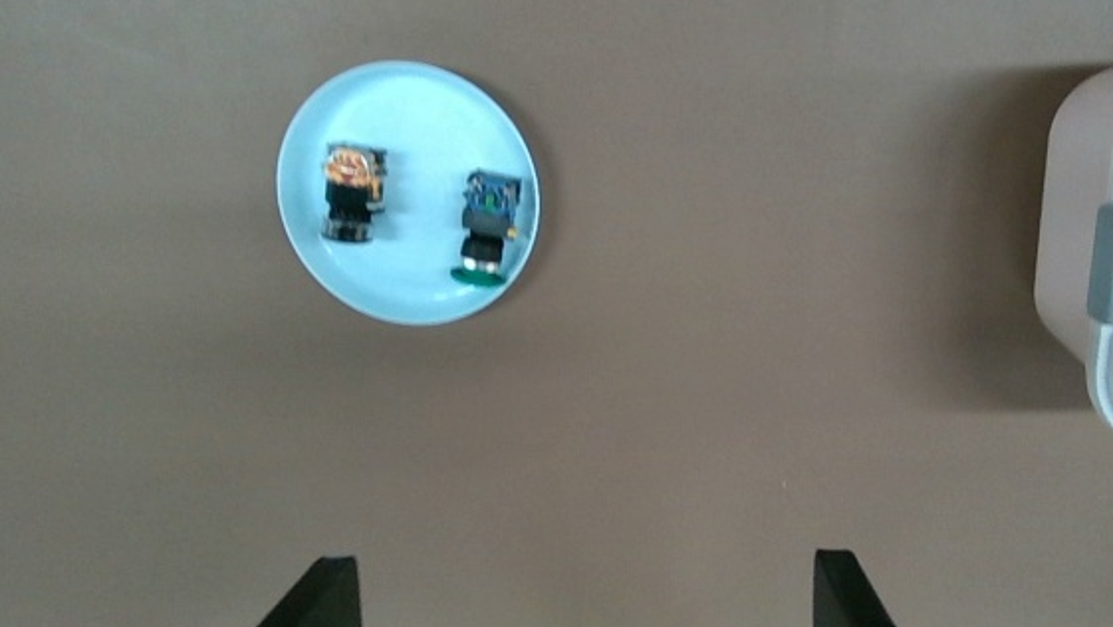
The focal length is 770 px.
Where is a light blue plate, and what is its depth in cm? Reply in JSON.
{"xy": [439, 124], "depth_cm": 54.3}
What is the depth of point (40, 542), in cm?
65.3
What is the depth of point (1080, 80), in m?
0.523
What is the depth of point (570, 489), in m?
0.624
